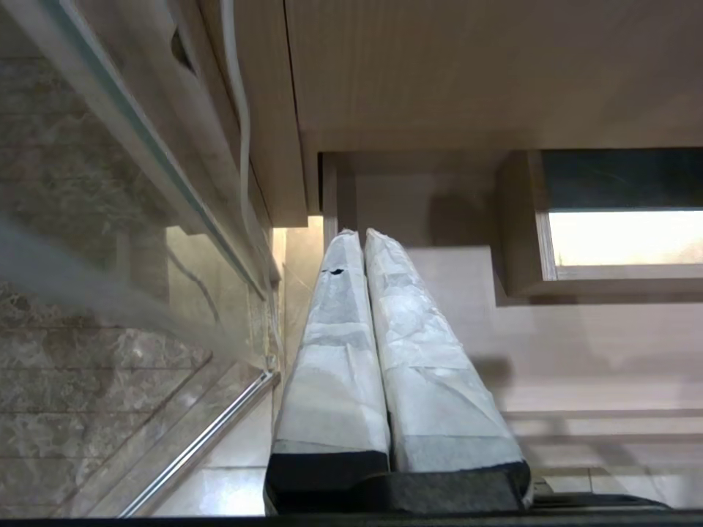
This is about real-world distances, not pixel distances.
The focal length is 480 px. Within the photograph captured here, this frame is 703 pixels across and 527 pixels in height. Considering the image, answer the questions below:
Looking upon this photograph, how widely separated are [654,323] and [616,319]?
53mm

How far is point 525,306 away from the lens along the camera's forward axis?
667 millimetres

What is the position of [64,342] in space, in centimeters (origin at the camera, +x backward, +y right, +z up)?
(-80.6, -50.9, -14.0)

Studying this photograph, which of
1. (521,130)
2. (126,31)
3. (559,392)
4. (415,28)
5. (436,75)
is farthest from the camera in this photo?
(559,392)

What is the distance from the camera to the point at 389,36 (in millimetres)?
351

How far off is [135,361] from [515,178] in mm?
677

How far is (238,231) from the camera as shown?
1.885 feet

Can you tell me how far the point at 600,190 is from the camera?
2.385 ft

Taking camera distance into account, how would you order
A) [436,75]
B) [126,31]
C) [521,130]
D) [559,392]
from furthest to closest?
[559,392], [521,130], [436,75], [126,31]

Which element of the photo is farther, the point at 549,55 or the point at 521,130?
the point at 521,130

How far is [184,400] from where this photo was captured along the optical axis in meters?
0.802

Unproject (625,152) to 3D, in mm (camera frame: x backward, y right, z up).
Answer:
(-743, 407, 166)

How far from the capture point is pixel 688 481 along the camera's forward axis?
872 millimetres

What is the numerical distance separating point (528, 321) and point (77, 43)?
60.4 cm

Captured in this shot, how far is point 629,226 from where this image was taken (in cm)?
71.6

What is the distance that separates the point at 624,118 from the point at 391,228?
0.983 feet

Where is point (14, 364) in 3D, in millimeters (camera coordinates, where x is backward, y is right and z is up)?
(-789, -591, -176)

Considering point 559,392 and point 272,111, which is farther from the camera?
point 559,392

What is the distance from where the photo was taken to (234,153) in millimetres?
432

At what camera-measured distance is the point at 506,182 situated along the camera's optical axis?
2.149 feet

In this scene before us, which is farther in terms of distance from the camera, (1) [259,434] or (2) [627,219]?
(1) [259,434]

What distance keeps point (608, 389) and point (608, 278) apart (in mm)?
167

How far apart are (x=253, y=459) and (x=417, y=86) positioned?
2.177 ft
